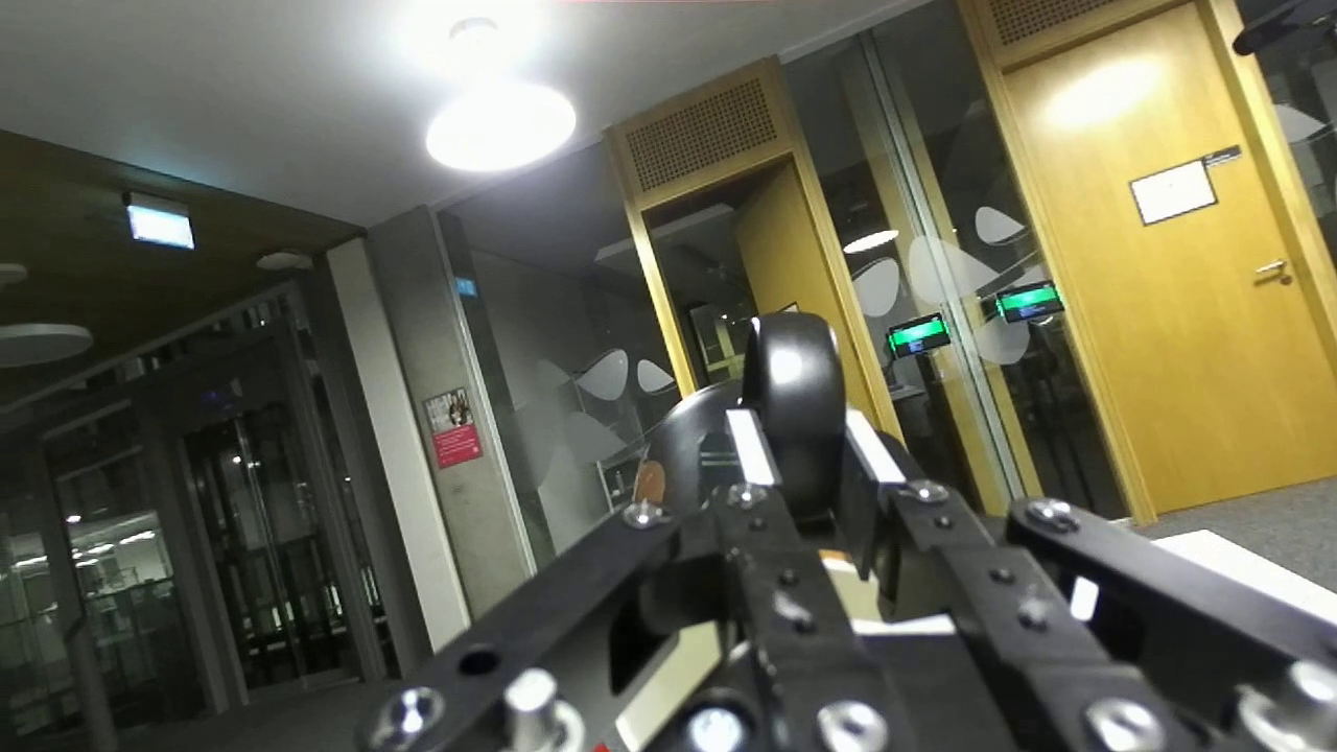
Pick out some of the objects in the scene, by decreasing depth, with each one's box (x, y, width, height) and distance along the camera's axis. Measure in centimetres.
glass door: [43, 403, 163, 326], 528.9 cm
glass door: [161, 342, 217, 357], 504.9 cm
white ceiling lamp: [256, 250, 57, 22], 449.5 cm
red poster: [424, 387, 59, 82], 432.6 cm
wooden door: [735, 161, 140, 255], 415.9 cm
glass door: [785, 0, 342, 518], 374.8 cm
illuminated exit sign: [887, 313, 64, 45], 367.5 cm
illuminated exit sign: [995, 281, 69, 41], 357.2 cm
white paper sign: [1131, 160, 86, 65], 337.8 cm
wooden door: [1004, 4, 333, 508], 333.0 cm
white ceiling lamp: [426, 81, 151, 90], 289.8 cm

